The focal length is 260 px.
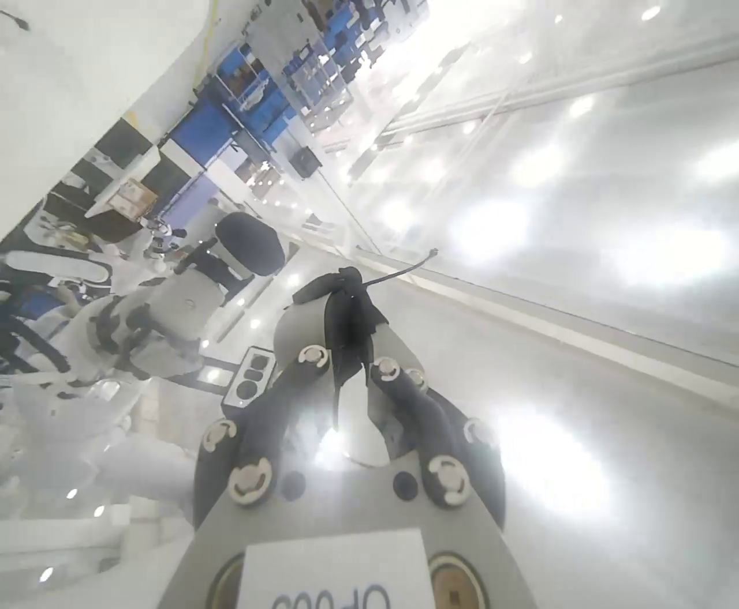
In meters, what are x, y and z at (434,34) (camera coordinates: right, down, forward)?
(1.375, -4.668, 4.490)

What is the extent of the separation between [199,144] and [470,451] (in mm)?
6404

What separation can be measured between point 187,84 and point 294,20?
5.852 ft

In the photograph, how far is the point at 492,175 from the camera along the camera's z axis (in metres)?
4.088

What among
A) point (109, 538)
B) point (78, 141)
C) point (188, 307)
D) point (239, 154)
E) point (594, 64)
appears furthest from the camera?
point (239, 154)

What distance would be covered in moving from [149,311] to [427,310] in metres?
4.768

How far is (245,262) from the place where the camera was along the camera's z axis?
20.6cm

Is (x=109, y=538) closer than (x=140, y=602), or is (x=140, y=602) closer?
(x=140, y=602)

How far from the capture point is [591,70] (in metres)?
3.362

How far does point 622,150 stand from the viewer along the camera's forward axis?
9.695ft

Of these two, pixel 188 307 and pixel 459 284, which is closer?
pixel 188 307

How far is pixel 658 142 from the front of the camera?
2.748 m

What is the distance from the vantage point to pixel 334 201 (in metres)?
5.621

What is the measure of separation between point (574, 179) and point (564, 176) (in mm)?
124

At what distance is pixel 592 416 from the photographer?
107.07 inches

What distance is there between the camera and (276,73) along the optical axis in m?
4.092

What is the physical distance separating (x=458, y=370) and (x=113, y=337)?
428.3 cm

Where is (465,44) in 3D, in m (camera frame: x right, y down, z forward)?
(1.876, -4.422, 4.414)

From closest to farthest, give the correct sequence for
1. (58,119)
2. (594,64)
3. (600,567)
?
(58,119)
(600,567)
(594,64)

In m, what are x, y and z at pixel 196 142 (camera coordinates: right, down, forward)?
(-2.990, -3.010, 4.830)

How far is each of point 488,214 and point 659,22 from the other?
254.9cm

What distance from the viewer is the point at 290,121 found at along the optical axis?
4.817 m

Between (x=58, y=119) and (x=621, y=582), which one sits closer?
(x=58, y=119)
